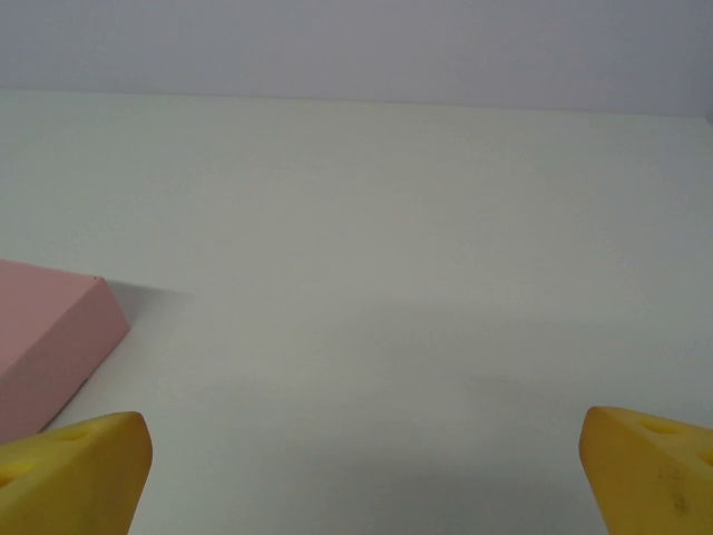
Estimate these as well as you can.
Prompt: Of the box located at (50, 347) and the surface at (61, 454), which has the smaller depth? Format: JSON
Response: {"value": "surface at (61, 454)"}

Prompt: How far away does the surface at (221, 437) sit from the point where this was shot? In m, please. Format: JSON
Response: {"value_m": 0.198}

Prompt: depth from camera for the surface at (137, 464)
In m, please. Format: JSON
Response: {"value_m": 0.091}

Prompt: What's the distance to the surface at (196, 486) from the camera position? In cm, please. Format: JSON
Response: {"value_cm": 18.2}

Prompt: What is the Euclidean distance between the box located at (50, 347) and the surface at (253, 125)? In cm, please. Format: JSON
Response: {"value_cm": 31.0}

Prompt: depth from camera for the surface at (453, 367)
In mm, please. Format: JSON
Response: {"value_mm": 221}

